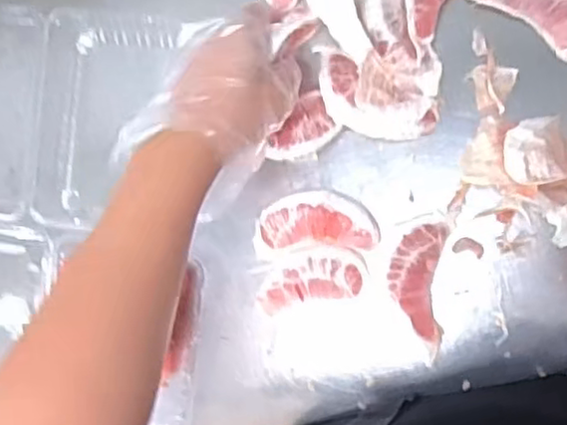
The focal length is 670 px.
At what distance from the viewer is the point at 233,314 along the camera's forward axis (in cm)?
55.9

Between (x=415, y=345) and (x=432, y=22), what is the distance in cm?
24.8

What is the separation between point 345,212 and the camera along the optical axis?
52.2 centimetres

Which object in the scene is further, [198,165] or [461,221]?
[461,221]

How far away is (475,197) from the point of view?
52.0 centimetres

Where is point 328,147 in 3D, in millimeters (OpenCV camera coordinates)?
(37, -50, 546)

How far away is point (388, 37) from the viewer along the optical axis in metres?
0.515

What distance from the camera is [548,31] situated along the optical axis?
20.12 inches

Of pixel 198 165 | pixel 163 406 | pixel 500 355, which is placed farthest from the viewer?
pixel 163 406

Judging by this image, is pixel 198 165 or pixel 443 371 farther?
pixel 443 371

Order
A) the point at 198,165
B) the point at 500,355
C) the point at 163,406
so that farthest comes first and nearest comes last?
the point at 163,406
the point at 500,355
the point at 198,165

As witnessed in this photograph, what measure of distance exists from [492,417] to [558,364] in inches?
6.33

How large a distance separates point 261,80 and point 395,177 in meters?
0.142

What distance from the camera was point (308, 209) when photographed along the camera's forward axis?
52.7cm

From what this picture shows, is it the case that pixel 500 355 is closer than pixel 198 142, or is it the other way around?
pixel 198 142

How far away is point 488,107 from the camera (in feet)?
1.682

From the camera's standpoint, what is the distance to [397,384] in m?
0.521

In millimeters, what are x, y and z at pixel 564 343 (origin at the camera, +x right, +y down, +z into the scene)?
(221, 103, 502)

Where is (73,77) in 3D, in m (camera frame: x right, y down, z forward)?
(-0.172, -0.109, 0.595)

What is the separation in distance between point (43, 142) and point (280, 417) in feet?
0.978

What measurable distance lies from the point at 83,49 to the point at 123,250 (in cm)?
28.6

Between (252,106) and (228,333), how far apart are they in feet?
0.661

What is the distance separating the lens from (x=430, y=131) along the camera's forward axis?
52.8 cm
